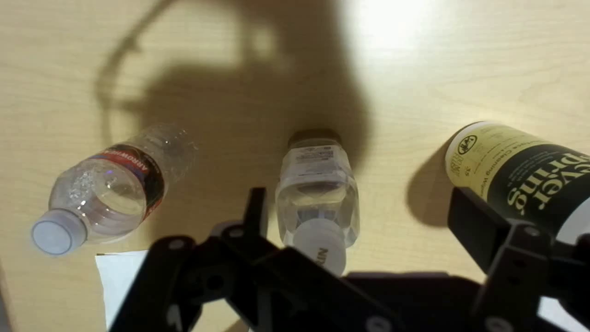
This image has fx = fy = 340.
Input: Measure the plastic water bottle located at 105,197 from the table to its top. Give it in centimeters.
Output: 20.1
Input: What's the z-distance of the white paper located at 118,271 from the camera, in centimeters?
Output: 44.7
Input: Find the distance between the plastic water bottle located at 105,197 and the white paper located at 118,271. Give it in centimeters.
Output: 26.8
